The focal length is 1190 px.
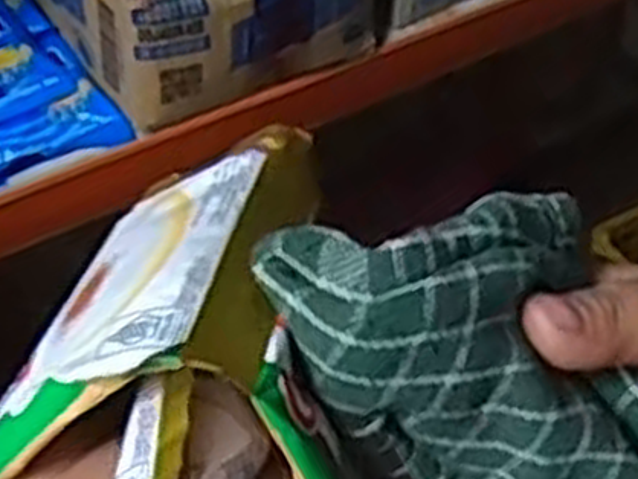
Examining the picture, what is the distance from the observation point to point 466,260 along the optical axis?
0.253 meters

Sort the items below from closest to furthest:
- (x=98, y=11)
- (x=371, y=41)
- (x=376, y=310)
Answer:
(x=376, y=310) < (x=98, y=11) < (x=371, y=41)

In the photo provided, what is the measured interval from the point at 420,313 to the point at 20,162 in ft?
1.689

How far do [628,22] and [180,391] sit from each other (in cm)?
196.5

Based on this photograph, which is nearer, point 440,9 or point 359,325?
point 359,325

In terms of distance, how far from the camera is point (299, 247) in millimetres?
254

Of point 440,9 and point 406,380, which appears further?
point 440,9

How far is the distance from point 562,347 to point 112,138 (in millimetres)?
515

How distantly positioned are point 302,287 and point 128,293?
4.0 centimetres

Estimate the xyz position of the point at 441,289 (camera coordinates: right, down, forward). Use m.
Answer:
(0.025, 0.010, 0.244)

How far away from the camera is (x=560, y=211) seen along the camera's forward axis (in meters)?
0.291

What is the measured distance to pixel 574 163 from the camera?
85.89 inches

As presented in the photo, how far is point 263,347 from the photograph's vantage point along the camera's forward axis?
0.820ft

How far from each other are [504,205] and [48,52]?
54.7 centimetres

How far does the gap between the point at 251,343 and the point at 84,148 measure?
1.654 ft

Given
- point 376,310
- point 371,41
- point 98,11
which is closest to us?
point 376,310

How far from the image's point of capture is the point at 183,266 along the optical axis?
0.860 feet

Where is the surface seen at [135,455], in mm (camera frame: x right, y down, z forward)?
(-37, 44, 252)

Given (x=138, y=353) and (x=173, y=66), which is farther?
(x=173, y=66)

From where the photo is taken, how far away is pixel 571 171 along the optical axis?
2184mm

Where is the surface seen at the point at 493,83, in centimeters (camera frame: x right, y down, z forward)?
(31.5, -28.2, 213.0)

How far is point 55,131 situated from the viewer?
72.6 centimetres

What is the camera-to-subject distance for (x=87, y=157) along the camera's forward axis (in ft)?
2.413
